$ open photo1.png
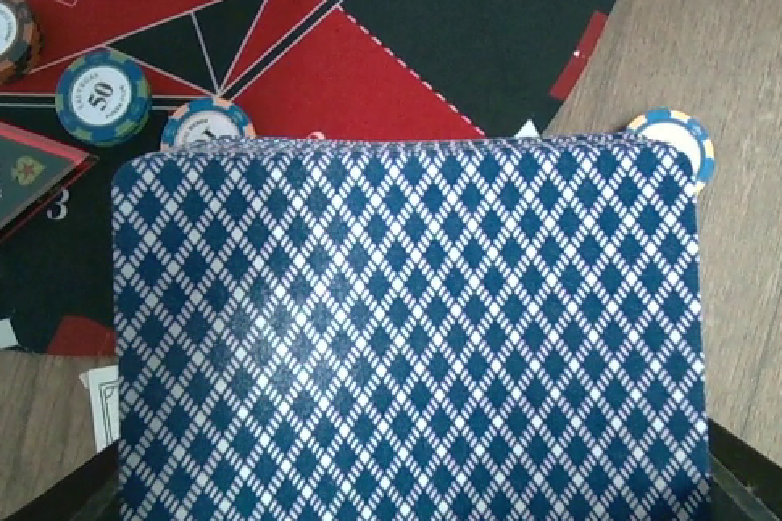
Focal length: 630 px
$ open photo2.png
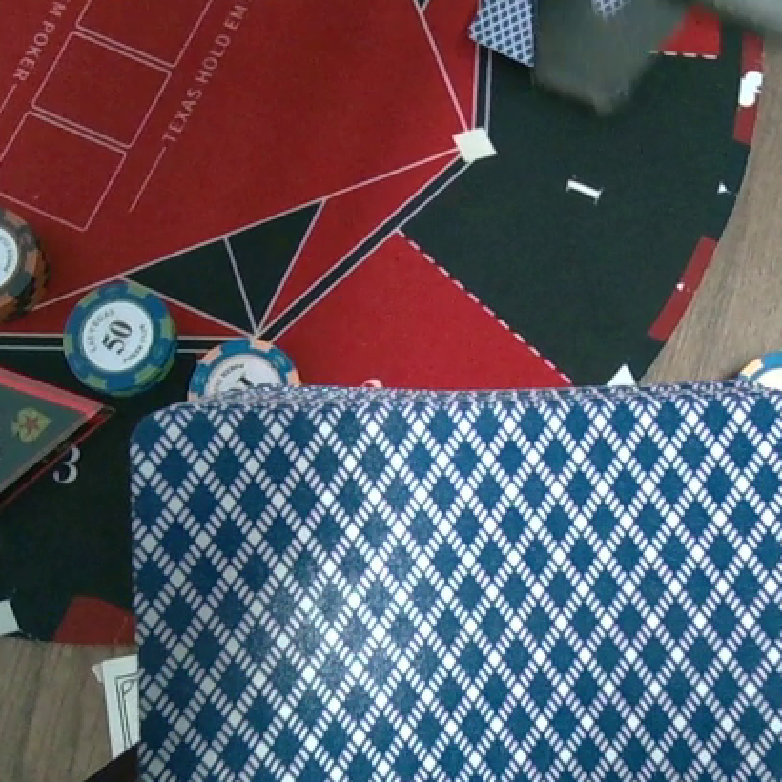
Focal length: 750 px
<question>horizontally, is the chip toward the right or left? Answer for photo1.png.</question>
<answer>left</answer>
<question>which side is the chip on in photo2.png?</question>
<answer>left</answer>
